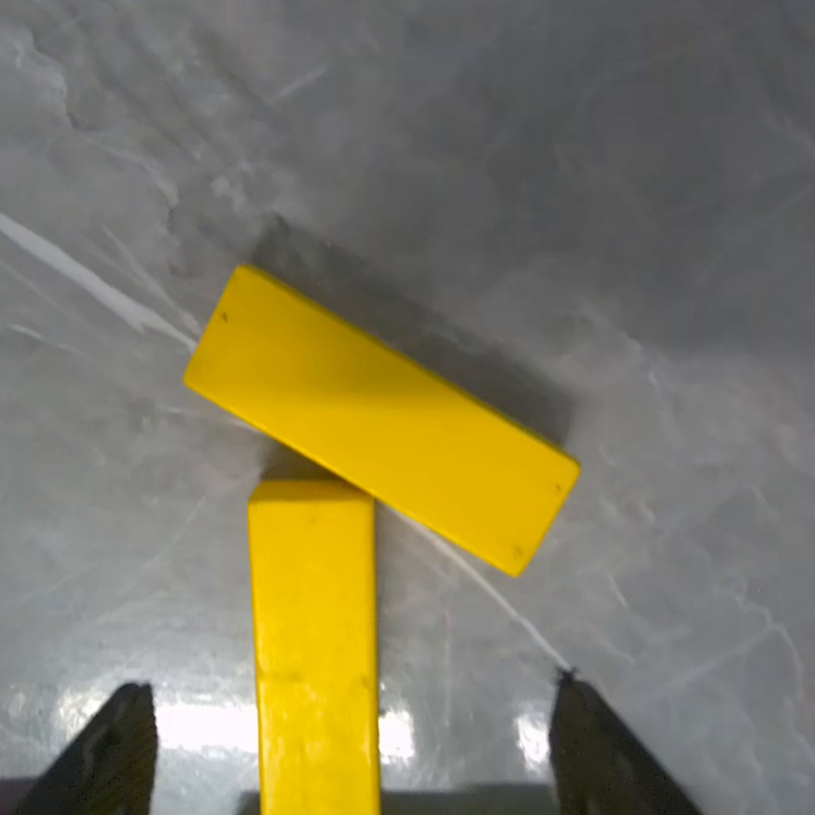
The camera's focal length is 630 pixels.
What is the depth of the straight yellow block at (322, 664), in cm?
15.4
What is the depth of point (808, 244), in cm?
15.3
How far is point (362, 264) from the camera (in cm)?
15.8
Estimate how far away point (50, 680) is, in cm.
17.2
